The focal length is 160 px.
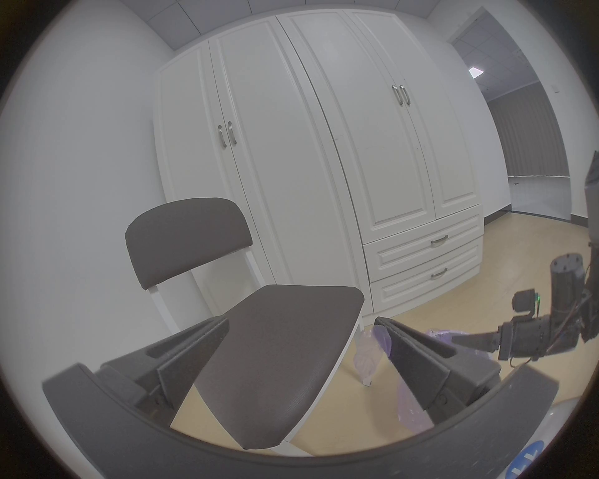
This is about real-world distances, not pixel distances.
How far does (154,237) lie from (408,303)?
108.0 cm

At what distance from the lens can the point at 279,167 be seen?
59.3 cm

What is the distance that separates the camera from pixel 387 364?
1.627 feet

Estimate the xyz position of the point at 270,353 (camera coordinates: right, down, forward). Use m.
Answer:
(-0.052, 0.203, 0.252)

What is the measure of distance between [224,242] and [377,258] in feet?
1.987

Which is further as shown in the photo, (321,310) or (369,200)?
(369,200)

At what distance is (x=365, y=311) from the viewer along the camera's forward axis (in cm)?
71.9

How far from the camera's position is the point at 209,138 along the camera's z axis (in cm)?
56.6

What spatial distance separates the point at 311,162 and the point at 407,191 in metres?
0.430

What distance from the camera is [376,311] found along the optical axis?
0.717 meters

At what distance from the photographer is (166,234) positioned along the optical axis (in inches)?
14.27

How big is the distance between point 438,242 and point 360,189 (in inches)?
18.69

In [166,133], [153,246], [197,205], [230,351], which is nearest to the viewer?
[230,351]

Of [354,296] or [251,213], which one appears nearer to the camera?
[354,296]

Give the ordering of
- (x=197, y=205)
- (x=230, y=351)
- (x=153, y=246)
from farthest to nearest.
1. (x=197, y=205)
2. (x=153, y=246)
3. (x=230, y=351)

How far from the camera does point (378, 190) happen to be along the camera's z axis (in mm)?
602

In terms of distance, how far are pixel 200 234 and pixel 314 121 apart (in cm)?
58.8

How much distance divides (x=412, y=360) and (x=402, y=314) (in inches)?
35.58

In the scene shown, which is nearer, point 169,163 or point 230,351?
point 230,351

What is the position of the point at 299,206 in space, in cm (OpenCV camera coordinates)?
(0.1, -13.1, 62.2)

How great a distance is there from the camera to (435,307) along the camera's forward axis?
655 millimetres

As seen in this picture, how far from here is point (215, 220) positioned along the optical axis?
1.587 feet

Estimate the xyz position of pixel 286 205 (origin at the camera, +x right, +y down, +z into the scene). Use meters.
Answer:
(-0.050, -0.134, 0.623)
